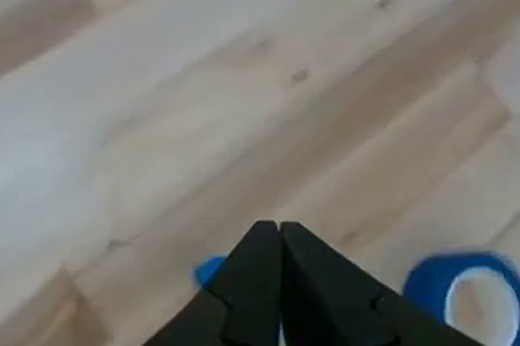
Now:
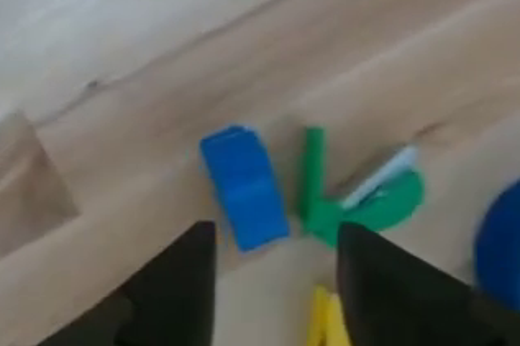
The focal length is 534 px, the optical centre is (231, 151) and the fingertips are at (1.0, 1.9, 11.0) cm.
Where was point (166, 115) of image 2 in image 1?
[167, 256]
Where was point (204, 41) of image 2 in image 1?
[185, 202]
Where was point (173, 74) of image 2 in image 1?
[167, 227]
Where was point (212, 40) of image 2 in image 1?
[190, 200]
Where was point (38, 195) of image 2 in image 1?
[83, 327]
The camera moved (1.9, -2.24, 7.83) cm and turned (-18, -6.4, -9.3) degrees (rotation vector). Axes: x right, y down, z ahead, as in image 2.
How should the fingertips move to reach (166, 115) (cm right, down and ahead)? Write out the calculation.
In image 1: (167, 256)
Lens distortion: small
Without the rotation = (167, 256) rotated by (18, 6.4, 9.3) degrees = (225, 80)
Parallax in x = 225 - 166 = 59 px
Pixels from centre = 225 - 231 = -6 px
Depth = (focal length * move right - pixels from centre * move ahead) / parallax = (534 * 1.9 - (-6) * 7.83) / 59 = (1014.6 - (-46.98)) / 59 = 1061.58 / 59 = 18.0 cm
Right of the camera = (x - centre x) * depth / focal length = (166 - 231) * 18.0 / 534 = -2.2 cm
Down from the camera = (y - centre y) * depth / focal length = (115 - 151) * 18.0 / 534 = -1.2 cm
From the fingertips = (right, down, depth) - fingertips = (-2.2, -1.2, 18.0) - (1.0, 1.9, 11.0) = (-3.2, -3.1, 7.0) cm
If I closed now, would that point be between the fingertips? no
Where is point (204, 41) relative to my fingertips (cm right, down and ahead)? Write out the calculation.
In image 1: (185, 202)
Lens distortion: small
Without the rotation = (185, 202) rotated by (18, 6.4, 9.3) degrees = (251, 29)
Parallax in x = 251 - 204 = 47 px
Pixels from centre = 251 - 231 = 20 px
Depth = (focal length * move right - pixels from centre * move ahead) / parallax = (534 * 1.9 - 20 * 7.83) / 47 = (1014.6 - 156.6) / 47 = 858 / 47 = 18.3 cm
Right of the camera = (x - centre x) * depth / focal length = (204 - 231) * 18.3 / 534 = -0.9 cm
Down from the camera = (y - centre y) * depth / focal length = (41 - 151) * 18.3 / 534 = -3.8 cm
From the fingertips = (right, down, depth) - fingertips = (-0.9, -3.8, 18.3) - (1.0, 1.9, 11.0) = (-1.9, -5.7, 7.3) cm
If I closed now, would that point be between the fingertips? no
